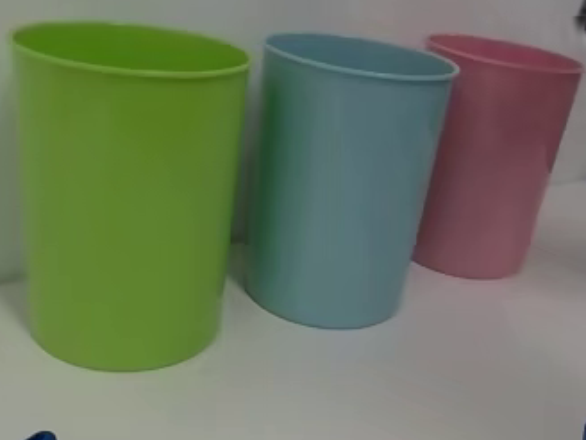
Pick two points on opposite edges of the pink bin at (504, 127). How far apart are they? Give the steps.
Real size ≈ 25.6 cm
Edges: (461, 276), (507, 43)
Size in pixels = √((507 − 461)² + (276 − 43)²) = 237 px
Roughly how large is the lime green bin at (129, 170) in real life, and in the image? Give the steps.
Real size ≈ 25.6 cm
Edges: (130, 25), (130, 369)
Size in pixels = 369 − 25 = 344 px
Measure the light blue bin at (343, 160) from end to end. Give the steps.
Real size ≈ 26.4 cm
Edges: (308, 325), (365, 40)
Size in pixels = √((365 − 308)² + (325 − 40)²) = 291 px
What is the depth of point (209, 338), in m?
0.537
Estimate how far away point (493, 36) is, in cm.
78.7
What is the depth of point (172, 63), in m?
0.548
